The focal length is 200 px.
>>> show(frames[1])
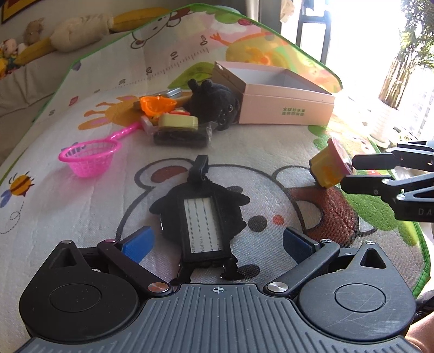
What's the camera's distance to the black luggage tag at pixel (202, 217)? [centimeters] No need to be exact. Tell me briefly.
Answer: It's about 17 cm away.
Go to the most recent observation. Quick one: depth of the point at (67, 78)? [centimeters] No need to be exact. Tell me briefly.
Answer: Close to 58 cm.
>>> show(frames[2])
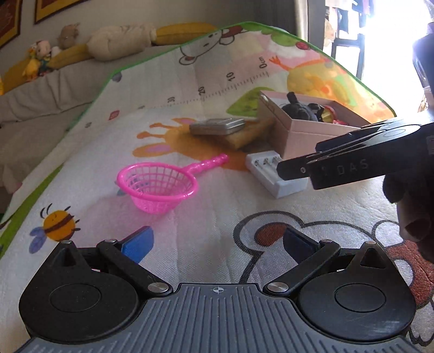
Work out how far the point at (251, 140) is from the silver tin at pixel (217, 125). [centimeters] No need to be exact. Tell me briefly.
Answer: Approximately 6 cm.
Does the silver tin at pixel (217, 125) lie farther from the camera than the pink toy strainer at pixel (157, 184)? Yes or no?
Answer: Yes
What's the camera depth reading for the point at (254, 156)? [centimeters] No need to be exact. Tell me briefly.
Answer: About 27 cm from the camera.
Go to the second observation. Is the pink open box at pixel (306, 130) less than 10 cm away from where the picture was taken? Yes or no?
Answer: No
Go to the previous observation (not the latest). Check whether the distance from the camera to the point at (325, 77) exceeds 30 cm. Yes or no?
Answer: Yes
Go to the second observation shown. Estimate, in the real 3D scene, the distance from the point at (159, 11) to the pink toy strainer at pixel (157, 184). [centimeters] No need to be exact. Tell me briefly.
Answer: I get 134 cm.
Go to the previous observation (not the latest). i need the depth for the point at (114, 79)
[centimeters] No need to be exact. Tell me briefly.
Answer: Looks like 59 cm.
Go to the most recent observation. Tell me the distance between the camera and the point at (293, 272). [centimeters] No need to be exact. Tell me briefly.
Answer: Looks like 7 cm.
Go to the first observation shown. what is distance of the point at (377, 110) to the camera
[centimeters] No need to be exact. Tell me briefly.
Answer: The point at (377, 110) sits about 132 cm away.
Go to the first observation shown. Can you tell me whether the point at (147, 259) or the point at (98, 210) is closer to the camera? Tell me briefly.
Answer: The point at (147, 259) is in front.
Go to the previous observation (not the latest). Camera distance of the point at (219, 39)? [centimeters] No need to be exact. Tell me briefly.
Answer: That's 52 cm.
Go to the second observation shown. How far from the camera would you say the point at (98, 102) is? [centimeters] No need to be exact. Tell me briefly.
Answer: I'd estimate 63 cm.
